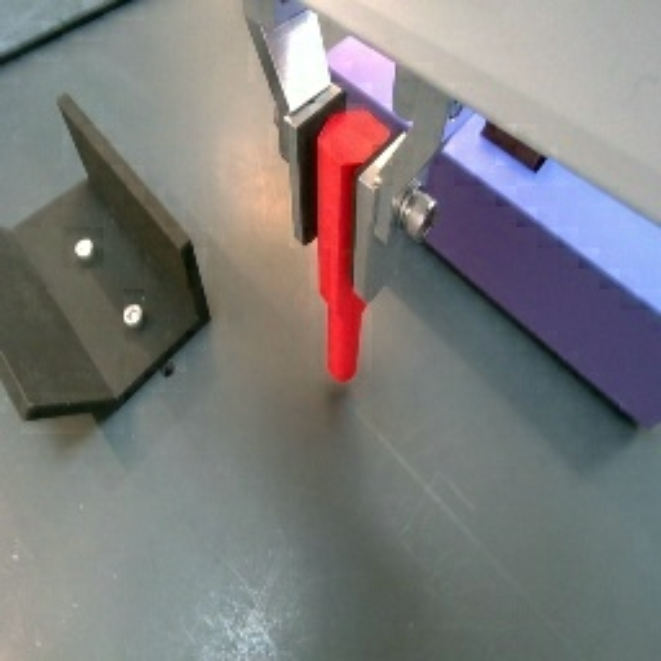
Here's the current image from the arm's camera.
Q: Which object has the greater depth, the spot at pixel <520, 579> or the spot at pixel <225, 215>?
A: The spot at pixel <225, 215> is farther.
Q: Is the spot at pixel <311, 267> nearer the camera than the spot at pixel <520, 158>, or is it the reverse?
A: The nearer one is the spot at pixel <520, 158>.
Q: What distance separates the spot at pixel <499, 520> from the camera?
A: Maybe 18.3 cm.
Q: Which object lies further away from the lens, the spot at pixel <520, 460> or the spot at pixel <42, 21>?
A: The spot at pixel <42, 21> is farther.
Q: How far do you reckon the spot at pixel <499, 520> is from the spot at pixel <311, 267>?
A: Approximately 14.1 cm.
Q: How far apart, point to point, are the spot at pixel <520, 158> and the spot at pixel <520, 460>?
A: The distance is about 11.5 cm.
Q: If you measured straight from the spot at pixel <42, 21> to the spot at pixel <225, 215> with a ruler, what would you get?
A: About 22.9 cm apart.
